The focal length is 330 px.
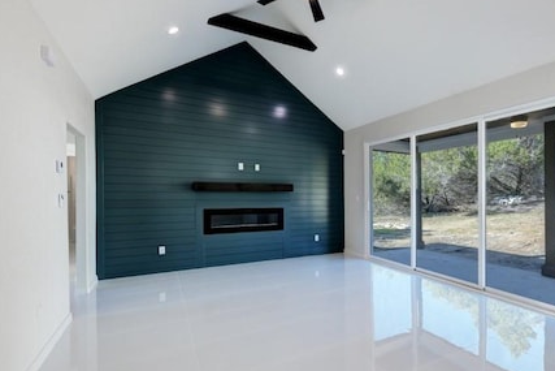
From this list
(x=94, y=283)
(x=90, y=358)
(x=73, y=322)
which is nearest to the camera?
(x=90, y=358)

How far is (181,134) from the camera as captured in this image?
5911 millimetres

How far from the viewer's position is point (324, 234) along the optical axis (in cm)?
697

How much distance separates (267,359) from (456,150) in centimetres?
389

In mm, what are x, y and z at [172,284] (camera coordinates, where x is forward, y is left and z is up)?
(5021, 1476, -1449)

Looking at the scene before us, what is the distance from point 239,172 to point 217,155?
0.49m

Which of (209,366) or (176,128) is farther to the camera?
(176,128)

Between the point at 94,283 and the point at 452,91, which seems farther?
the point at 94,283

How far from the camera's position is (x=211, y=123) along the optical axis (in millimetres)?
6115

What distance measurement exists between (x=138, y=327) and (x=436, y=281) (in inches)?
151

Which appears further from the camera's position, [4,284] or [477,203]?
[477,203]

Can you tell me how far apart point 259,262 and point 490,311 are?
4.06 meters

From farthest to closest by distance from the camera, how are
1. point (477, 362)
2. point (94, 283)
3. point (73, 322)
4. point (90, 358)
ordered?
point (94, 283), point (73, 322), point (90, 358), point (477, 362)

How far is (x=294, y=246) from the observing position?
6673 millimetres

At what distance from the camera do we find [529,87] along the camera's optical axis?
3.34 meters

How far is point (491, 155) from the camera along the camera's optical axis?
396 centimetres

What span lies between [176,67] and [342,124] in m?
3.31

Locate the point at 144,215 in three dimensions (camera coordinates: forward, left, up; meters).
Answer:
(5.67, 2.07, -0.49)

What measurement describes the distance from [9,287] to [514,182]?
4.95 meters

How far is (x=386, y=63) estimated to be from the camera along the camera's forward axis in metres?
4.60

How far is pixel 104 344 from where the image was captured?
3.10m

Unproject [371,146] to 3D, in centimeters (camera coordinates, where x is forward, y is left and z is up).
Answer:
(635, -191, 77)

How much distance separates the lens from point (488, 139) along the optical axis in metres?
4.00
